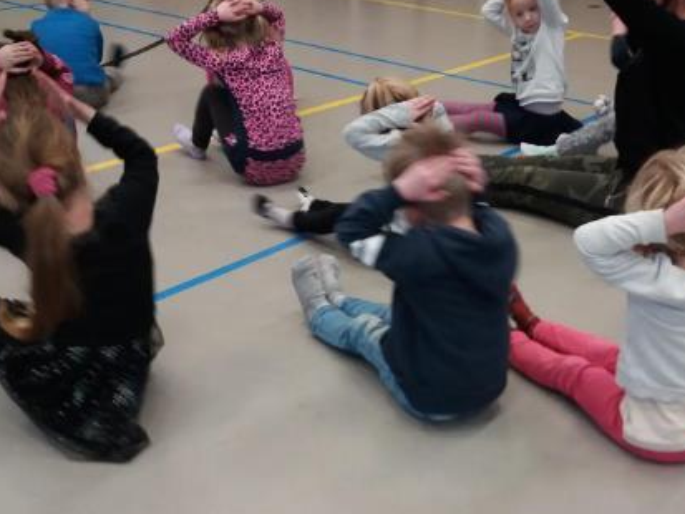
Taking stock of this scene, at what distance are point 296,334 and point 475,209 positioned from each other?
0.79 m

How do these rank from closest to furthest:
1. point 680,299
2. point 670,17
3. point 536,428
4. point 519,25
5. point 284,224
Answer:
point 680,299 → point 536,428 → point 670,17 → point 284,224 → point 519,25

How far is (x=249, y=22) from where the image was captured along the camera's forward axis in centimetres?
365

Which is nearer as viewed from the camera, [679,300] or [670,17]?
[679,300]

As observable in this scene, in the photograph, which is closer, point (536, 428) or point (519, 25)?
point (536, 428)

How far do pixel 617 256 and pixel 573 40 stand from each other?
182 inches

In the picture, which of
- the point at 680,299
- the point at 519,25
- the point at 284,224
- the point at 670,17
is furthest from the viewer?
the point at 519,25

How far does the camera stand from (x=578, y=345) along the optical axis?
7.84 ft

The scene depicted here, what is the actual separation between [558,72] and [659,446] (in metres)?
2.27

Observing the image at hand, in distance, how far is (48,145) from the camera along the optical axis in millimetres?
2002

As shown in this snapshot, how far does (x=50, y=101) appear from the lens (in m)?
2.60

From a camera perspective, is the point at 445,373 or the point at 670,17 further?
the point at 670,17

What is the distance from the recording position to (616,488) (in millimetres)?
2010

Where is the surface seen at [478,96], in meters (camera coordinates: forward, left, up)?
(4.79, -0.72, 0.85)

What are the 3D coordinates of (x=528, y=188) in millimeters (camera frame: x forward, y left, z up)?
(3391, -695, 257)

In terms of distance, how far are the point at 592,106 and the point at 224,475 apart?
3.29 meters

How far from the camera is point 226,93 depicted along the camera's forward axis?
12.3 feet

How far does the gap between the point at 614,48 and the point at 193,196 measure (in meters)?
1.75

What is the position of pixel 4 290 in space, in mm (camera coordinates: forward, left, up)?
(2918, 1040, -103)

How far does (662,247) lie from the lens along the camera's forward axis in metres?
1.94

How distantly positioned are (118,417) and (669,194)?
1331 mm

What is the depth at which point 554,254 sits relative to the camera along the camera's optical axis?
10.2 ft

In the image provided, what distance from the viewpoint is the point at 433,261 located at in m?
1.92
